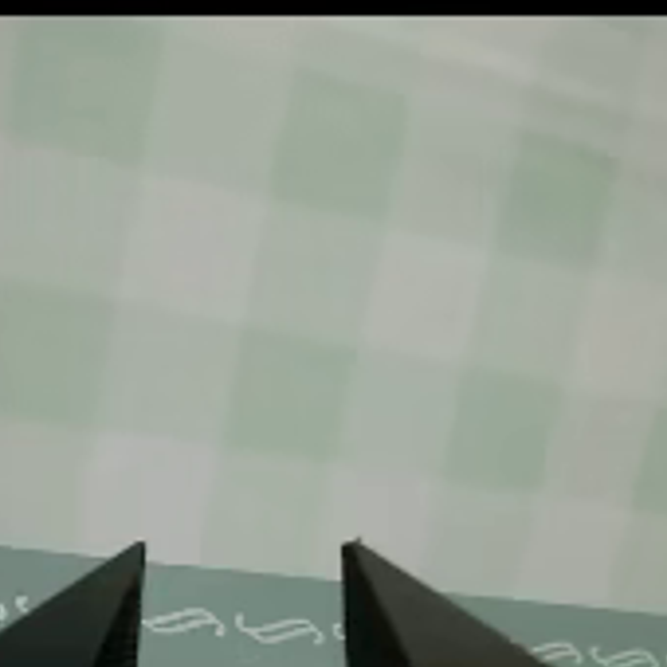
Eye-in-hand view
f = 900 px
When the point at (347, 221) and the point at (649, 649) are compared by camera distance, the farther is the point at (649, 649).
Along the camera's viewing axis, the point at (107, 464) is 0.276 m out.
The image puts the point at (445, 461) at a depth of 0.321 m.
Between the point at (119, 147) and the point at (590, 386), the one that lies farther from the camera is the point at (590, 386).
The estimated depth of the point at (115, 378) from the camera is 0.274 m.
